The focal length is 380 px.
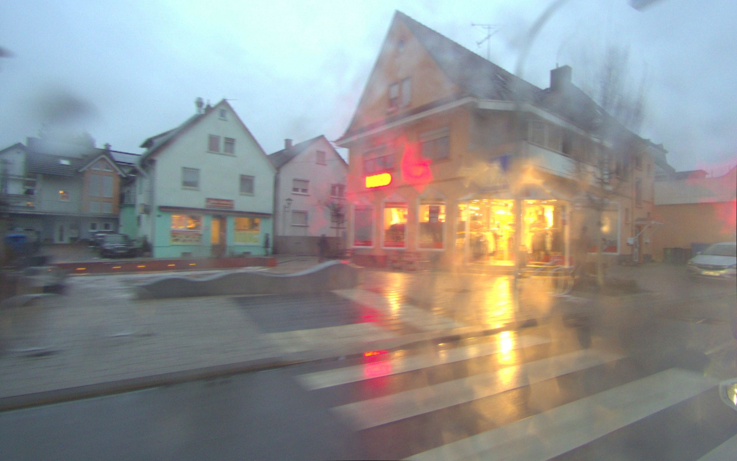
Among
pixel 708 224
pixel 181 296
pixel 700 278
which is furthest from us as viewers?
pixel 708 224

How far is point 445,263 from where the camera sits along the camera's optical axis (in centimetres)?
1732

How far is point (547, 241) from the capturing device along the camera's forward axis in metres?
15.1

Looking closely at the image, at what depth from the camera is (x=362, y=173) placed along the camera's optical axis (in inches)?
876

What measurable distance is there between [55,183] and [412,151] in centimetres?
3651

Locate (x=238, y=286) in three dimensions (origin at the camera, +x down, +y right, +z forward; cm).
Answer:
(122, -319, 906)

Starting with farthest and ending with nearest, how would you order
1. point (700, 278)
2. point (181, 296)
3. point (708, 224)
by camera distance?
point (708, 224)
point (700, 278)
point (181, 296)

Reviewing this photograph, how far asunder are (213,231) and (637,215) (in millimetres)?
28730

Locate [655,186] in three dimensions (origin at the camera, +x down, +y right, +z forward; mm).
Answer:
(-2876, 18404, 24469)

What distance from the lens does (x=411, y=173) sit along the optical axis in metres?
19.1

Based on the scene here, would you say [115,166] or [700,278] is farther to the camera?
[115,166]

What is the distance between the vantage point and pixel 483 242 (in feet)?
50.4

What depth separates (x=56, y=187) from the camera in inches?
1425

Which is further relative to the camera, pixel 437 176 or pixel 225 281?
pixel 437 176

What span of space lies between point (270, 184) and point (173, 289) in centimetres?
2194

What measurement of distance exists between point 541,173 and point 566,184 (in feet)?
7.58

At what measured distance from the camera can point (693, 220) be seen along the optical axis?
23.1 meters

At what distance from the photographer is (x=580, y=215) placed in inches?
674

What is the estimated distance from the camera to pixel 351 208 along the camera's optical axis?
21.5 meters

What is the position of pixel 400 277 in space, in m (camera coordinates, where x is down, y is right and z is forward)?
(1.36, 0.92, 12.13)

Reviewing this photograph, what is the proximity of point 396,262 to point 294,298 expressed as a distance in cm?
1016

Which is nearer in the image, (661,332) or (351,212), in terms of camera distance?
(351,212)

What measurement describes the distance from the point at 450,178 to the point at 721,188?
17480 mm
